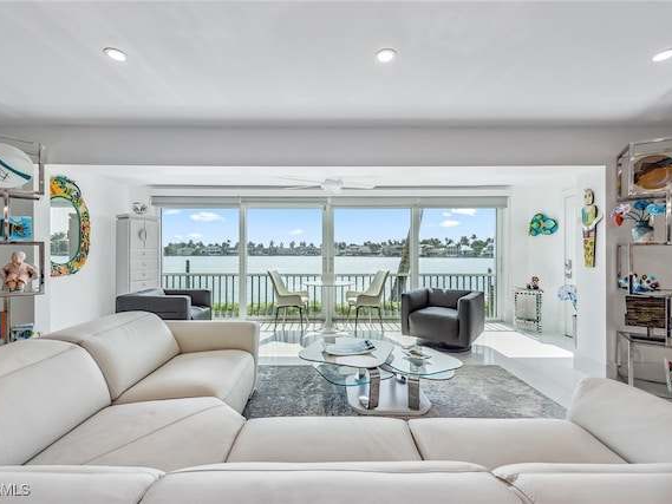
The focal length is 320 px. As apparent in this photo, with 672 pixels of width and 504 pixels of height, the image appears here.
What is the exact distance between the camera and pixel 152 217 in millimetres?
4877

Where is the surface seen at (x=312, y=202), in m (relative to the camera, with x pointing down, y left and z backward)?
(-0.83, 0.41, -5.37)

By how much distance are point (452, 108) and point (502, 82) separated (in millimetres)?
477

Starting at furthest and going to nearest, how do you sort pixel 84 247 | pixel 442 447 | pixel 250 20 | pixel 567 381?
pixel 84 247
pixel 567 381
pixel 250 20
pixel 442 447

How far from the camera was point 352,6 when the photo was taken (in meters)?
1.57

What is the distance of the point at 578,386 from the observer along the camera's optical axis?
1576 millimetres

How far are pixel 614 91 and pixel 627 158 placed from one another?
39.6 inches

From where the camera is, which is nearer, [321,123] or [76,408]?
[76,408]

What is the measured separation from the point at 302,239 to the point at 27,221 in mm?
3533

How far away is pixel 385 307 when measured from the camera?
19.0 feet

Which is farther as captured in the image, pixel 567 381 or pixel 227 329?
pixel 567 381

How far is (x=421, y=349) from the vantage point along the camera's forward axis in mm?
2799

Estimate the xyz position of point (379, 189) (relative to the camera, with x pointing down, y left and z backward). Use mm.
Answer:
(-1023, -703, -5268)

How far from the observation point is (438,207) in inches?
216

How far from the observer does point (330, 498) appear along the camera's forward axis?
61 cm

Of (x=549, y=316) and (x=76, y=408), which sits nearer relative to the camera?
(x=76, y=408)

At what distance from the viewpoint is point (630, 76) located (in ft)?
7.45

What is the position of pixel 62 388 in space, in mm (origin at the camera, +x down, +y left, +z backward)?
(605, 1212, -1380)

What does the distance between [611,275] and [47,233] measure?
5548mm

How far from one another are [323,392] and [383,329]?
237 cm

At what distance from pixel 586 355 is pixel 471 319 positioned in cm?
110

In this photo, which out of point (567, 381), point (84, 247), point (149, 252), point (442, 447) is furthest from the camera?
point (149, 252)

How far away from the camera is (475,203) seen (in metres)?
5.45
